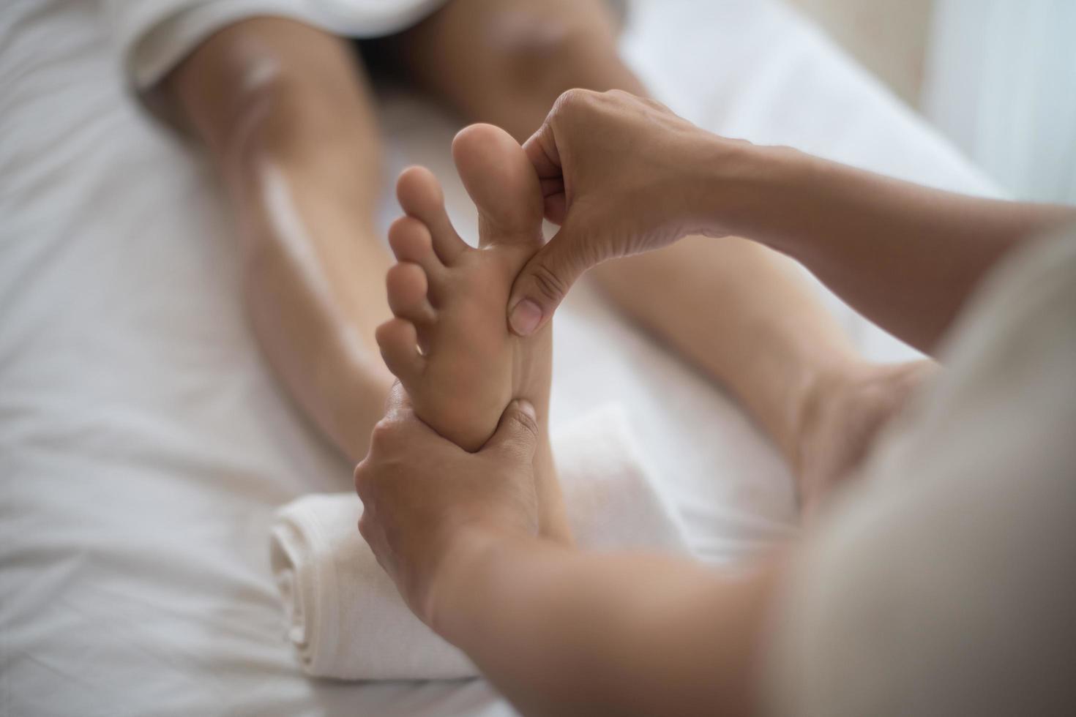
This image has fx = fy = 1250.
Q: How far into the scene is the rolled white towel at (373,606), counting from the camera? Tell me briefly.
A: 850 mm, roughly.
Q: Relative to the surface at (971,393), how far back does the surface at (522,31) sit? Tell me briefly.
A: Around 581 mm deeper.
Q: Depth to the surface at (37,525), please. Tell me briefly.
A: Approximately 937 mm.
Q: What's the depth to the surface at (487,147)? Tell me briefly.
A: Roughly 824 mm.
